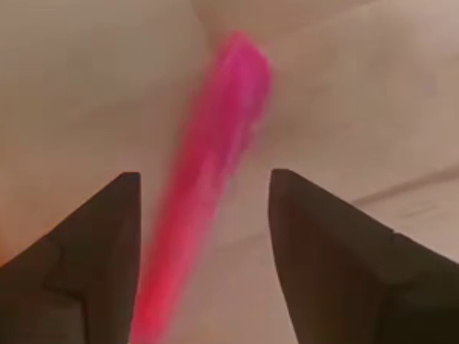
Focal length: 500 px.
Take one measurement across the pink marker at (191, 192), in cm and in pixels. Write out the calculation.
Real span ≈ 1.3 cm
Opposite edges: (169, 183), (217, 204)
Span in pixels = sqrt((217 - 169)^2 + (204 - 183)^2) = 52 px
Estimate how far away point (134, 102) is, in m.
0.119
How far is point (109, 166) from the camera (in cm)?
12.5
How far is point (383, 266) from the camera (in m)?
0.066
